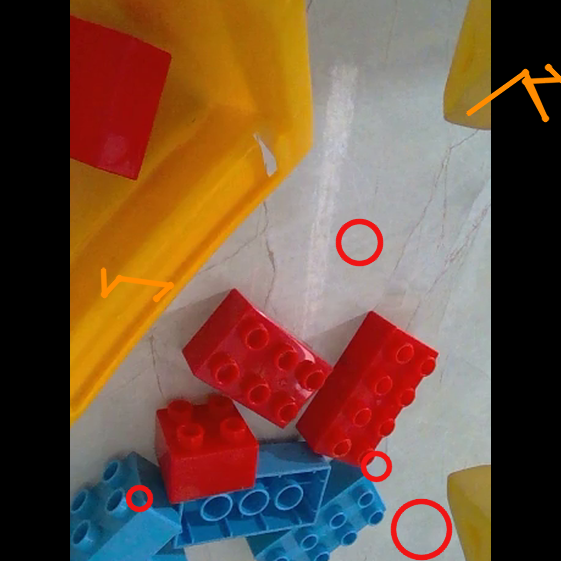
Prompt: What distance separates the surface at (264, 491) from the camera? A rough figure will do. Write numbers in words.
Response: one hundred ninety-one millimetres

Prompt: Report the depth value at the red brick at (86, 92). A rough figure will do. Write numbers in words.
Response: one hundred eighteen millimetres

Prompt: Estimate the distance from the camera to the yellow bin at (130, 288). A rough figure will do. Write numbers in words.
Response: one hundred twenty-two millimetres

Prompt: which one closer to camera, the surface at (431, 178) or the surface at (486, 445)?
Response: the surface at (431, 178)

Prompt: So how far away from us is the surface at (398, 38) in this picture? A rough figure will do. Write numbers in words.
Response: one hundred seventy-seven millimetres

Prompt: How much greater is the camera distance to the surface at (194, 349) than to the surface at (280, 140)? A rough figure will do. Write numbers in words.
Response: fifty millimetres

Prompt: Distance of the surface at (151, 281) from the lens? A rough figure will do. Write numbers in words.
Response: one hundred twenty-six millimetres

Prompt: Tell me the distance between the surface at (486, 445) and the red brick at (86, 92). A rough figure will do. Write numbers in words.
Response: two hundred seventy-five millimetres

